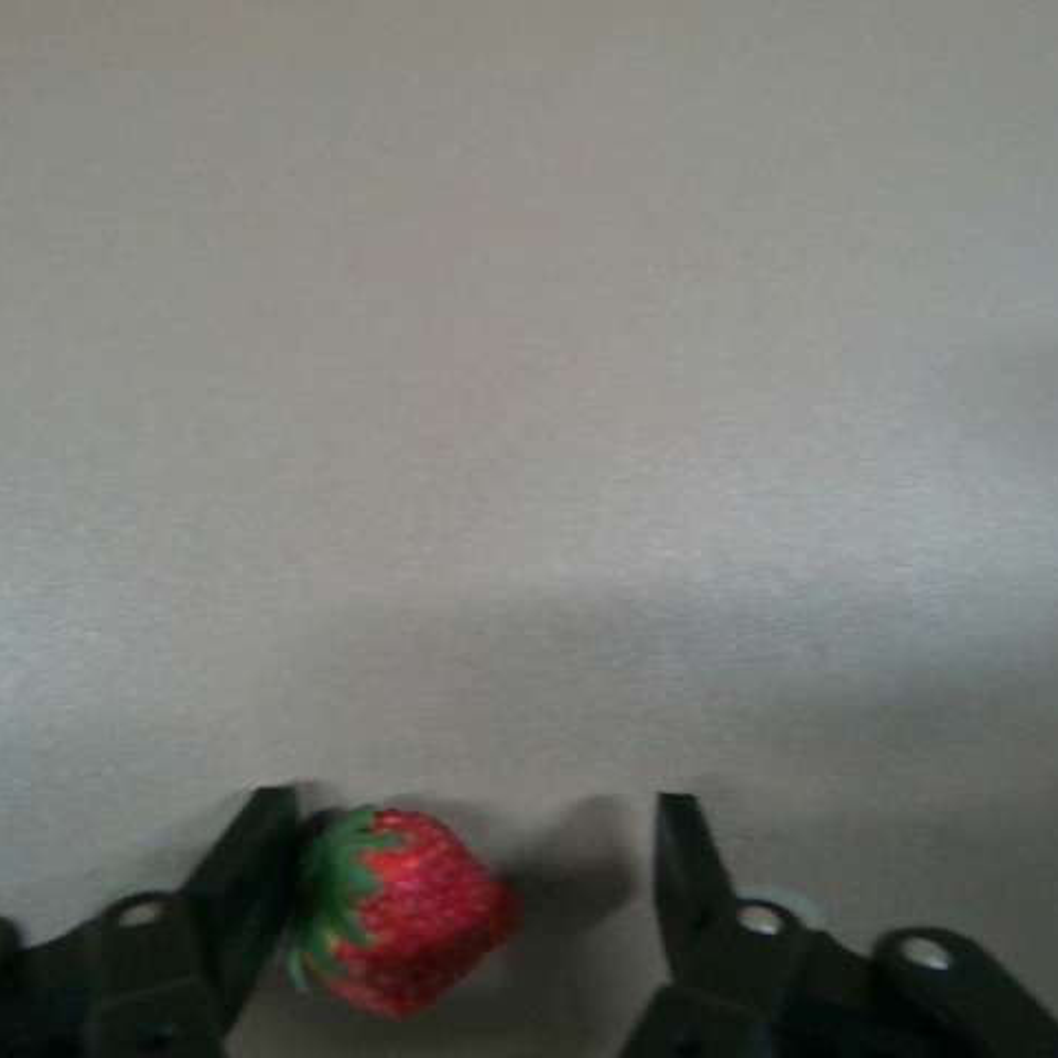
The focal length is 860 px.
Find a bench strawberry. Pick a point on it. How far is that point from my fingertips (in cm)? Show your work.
Where the fingertips would meet: pixel (477, 861), depth ~ 16.4 cm
Bench strawberry: pixel (397, 907), depth ~ 13.4 cm
Ahead = object depth - fingertip depth = 13.4 - 16.4 = -3.0 cm
Right of the fingertips ~ -1.1 cm
Down from the fingertips ~ -0.4 cm
Total distance = sqrt(ahead**2 + right**2 + down**2) = sqrt((-3.0)**2 + (-1.1)**2 + (-0.4)**2) = 3.2 cm
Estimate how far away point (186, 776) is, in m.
0.152
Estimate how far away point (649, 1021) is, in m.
0.086
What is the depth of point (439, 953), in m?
0.135
